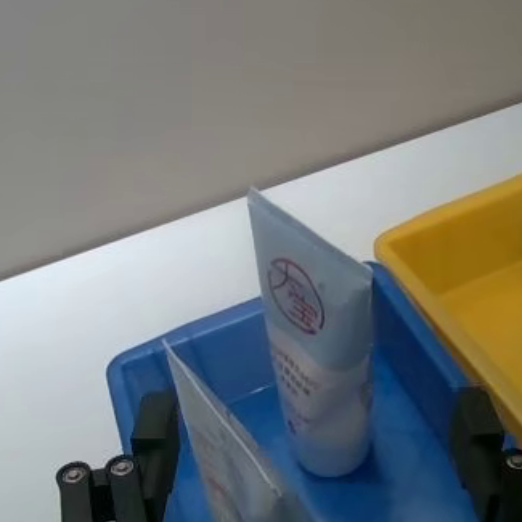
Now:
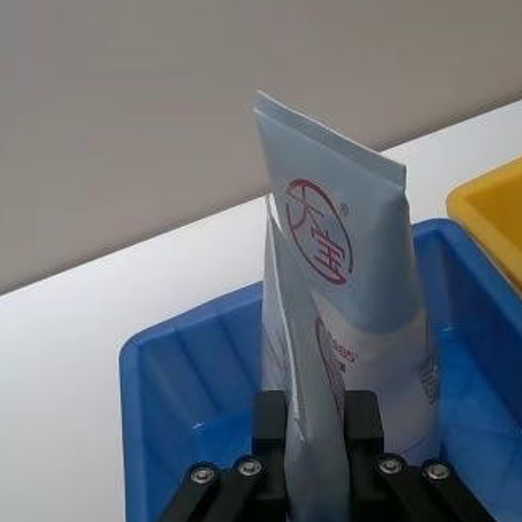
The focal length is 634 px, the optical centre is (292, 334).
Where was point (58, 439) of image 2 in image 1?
[36, 441]
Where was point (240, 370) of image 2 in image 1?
[204, 382]
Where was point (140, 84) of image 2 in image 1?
[96, 113]
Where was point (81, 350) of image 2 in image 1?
[46, 359]
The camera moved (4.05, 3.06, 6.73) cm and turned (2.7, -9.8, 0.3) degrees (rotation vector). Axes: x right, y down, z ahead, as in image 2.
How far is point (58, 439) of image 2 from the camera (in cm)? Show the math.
In image 1: (36, 441)
Lens distortion: small
With the camera's turn undone = (36, 441) rotated by (-2.7, 9.8, -0.3) degrees = (154, 467)
Disparity in x = 154 - 58 = 96 px
Pixels from centre = 154 - 292 = -138 px
Depth = (focal length * move right - pixels from centre * move ahead) / disparity = (634 * 4.05 - (-138) * 6.73) / 96 = (2567.7 - (-928.74)) / 96 = 3496.44 / 96 = 36.4 cm
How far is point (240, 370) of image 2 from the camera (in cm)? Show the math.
In image 1: (204, 382)
Lens distortion: small
With the camera's turn undone = (204, 382) rotated by (-2.7, 9.8, -0.3) degrees = (313, 412)
Disparity in x = 313 - 240 = 73 px
Pixels from centre = 313 - 292 = 21 px
Depth = (focal length * move right - pixels from centre * move ahead) / disparity = (634 * 4.05 - 21 * 6.73) / 73 = (2567.7 - 141.33) / 73 = 2426.37 / 73 = 33.2 cm
